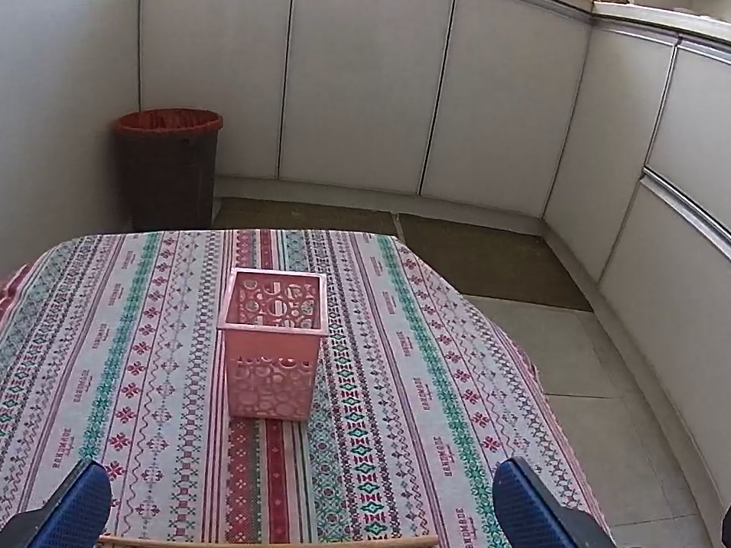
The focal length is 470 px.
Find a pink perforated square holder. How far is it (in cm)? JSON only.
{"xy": [273, 362], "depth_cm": 34.4}
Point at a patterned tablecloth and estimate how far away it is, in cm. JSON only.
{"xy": [166, 370], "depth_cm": 41.9}
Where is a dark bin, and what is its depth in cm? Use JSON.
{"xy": [166, 167], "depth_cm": 96.9}
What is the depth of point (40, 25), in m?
0.589
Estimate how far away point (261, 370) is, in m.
0.348
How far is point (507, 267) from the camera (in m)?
1.168
